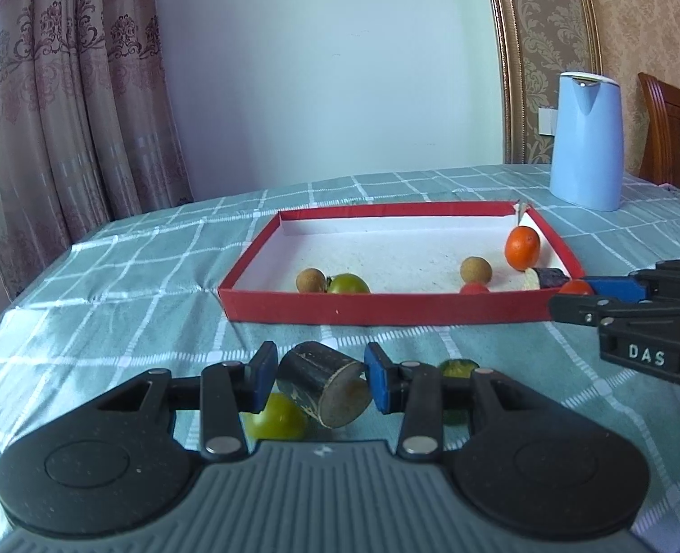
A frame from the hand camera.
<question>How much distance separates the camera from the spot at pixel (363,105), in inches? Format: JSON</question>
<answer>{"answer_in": 41.4}</answer>
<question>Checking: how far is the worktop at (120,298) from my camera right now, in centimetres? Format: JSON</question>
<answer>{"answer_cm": 33.5}</answer>
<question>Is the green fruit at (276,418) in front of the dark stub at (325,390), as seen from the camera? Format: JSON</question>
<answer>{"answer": false}</answer>
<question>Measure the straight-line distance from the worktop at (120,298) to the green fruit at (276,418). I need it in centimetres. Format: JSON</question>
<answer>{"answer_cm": 28.4}</answer>
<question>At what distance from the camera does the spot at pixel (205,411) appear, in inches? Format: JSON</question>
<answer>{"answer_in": 2.8}</answer>
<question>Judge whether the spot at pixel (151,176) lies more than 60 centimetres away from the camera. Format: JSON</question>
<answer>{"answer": true}</answer>
